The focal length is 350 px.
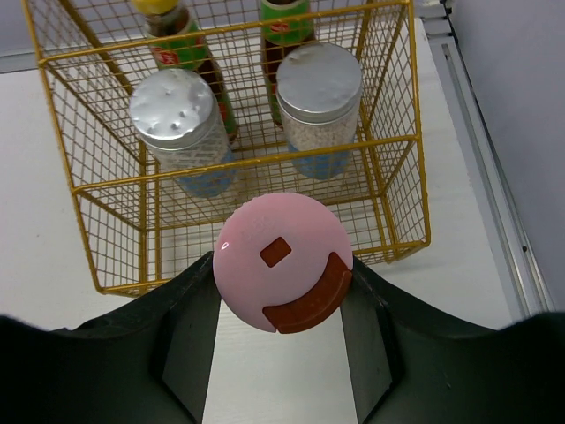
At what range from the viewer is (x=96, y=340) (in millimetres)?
52

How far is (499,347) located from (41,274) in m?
0.46

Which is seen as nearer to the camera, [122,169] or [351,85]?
[351,85]

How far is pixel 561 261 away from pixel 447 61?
0.29m

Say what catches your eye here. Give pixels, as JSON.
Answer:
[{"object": "yellow wire basket", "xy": [244, 171]}]

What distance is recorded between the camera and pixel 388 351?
73mm

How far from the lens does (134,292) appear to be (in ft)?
1.00

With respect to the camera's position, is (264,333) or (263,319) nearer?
(263,319)

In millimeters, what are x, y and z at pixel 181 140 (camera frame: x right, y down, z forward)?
(-63, -45, 224)

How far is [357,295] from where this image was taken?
10.5 cm

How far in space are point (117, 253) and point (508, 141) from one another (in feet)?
1.57

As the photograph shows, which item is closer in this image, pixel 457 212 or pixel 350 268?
pixel 350 268

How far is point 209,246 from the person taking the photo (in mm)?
382

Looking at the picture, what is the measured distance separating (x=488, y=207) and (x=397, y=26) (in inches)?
9.94

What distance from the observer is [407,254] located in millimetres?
305

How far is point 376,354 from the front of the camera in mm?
83

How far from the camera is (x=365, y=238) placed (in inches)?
14.85

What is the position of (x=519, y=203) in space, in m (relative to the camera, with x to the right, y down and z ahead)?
(0.284, -0.008, 0.407)
